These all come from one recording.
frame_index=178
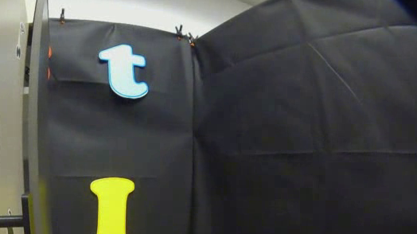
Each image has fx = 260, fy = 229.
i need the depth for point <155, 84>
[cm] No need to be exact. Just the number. 102
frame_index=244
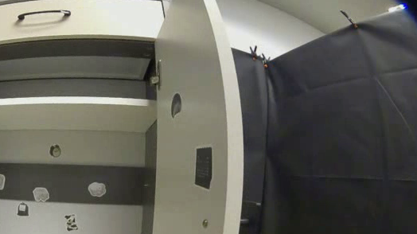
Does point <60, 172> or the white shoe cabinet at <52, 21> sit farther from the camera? point <60, 172>
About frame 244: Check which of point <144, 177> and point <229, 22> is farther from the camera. point <229, 22>
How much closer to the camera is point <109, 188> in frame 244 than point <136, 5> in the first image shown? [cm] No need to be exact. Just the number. 55
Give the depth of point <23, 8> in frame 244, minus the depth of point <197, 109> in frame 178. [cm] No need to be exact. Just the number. -68
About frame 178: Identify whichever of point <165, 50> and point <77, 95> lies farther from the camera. point <165, 50>
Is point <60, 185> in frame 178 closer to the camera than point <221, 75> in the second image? No
